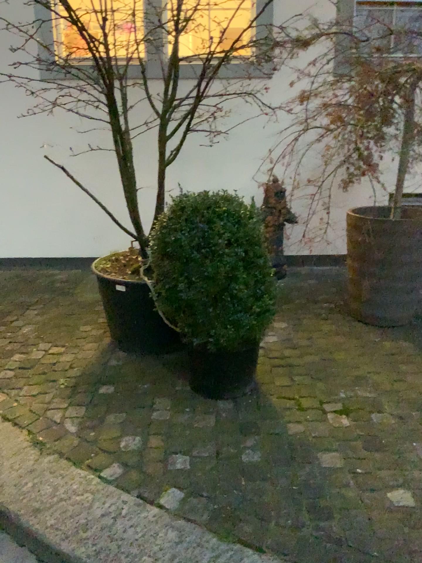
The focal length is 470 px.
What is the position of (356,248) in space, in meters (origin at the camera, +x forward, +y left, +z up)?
(2.91, -0.91, 0.17)

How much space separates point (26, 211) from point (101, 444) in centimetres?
308

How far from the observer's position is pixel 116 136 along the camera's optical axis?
2.29m

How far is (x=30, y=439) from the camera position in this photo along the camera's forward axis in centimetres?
204

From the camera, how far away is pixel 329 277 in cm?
383

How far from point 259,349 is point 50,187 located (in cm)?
271

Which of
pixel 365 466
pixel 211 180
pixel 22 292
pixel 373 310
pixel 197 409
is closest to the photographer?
pixel 365 466

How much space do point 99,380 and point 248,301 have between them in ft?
3.18

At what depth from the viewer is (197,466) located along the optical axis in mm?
1861

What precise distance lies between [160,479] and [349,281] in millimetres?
1848

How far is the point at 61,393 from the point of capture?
2.39 metres

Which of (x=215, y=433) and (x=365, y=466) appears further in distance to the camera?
(x=215, y=433)

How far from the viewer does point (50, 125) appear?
420 cm

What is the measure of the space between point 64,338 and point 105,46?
1.80m

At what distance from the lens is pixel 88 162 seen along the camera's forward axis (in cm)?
432

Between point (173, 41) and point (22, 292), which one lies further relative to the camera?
point (22, 292)

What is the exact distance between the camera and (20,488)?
1.77 meters

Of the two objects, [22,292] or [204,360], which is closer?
[204,360]

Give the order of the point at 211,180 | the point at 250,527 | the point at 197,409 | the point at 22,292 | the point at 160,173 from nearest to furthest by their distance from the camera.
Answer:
the point at 250,527 < the point at 197,409 < the point at 160,173 < the point at 22,292 < the point at 211,180

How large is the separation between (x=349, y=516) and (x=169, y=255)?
125cm

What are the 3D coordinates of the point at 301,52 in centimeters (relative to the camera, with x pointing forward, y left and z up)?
(254, -50, 121)

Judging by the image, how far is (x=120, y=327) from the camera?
2.77 meters

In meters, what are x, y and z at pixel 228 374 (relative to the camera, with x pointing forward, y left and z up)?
(2.30, -0.09, -0.49)
